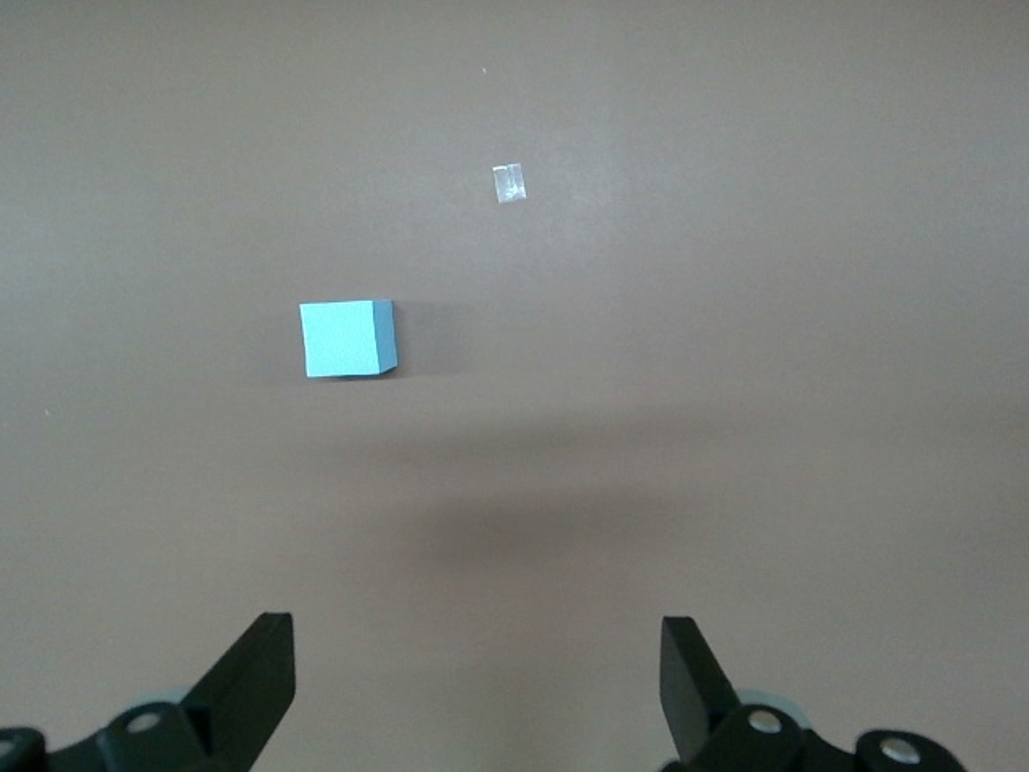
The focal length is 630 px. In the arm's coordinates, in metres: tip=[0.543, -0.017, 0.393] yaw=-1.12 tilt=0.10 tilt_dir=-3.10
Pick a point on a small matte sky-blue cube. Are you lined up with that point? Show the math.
Small matte sky-blue cube: pixel (348, 336)
Where the gripper would land: (526, 380)
Offset right in the picture ≈ -0.142 m
Offset up in the picture ≈ 0.046 m
Picture right, in the arm's axes = (cos(yaw), sin(yaw)) = (cos(-1.12), sin(-1.12)) = (0.436, -0.900)
Picture up, in the arm's axes = (-sin(yaw), cos(yaw)) = (0.900, 0.436)
Move = offset right × picture right + offset up × picture up = -0.142 × (0.436, -0.900) + 0.046 × (0.900, 0.436) = (-0.021, 0.148) m
New position = tip + move = (0.543, -0.017) + (-0.021, 0.148) = (0.522, 0.131) m
Distance to move = √((-0.021)² + 0.148²) = 0.149 m
Lined up (within 0.02 m)? 0.149 ≥ 0.02, so no
